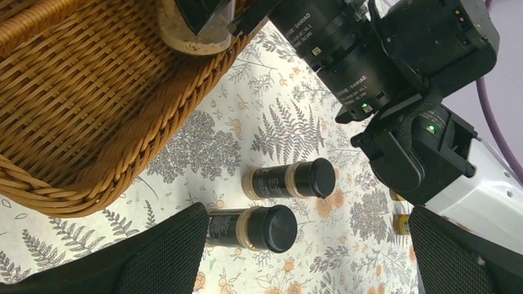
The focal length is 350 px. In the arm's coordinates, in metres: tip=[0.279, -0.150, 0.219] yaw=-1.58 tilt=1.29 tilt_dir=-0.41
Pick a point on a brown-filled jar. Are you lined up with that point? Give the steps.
Brown-filled jar: pixel (301, 180)
Where the gripper would land, going straight down: (96, 221)
Gap right in the image ≈ 0.148 m
Gap up in the image ≈ 0.045 m
Image right, in the arm's axes = (cos(yaw), sin(yaw)) = (cos(-1.58), sin(-1.58)) = (-0.009, -1.000)
Image up, in the arm's axes = (-sin(yaw), cos(yaw)) = (1.000, -0.009)
Move = gap right × image right + gap up × image up = 0.148 × (-0.009, -1.000) + 0.045 × (1.000, -0.009) = (0.044, -0.148) m
Target = tip + move = (0.279, -0.150) + (0.044, -0.148) = (0.323, -0.298) m
Distance to move = √(0.044² + (-0.148)²) = 0.154 m
Lined up (within 0.02 m)? 0.154 ≥ 0.02, so no
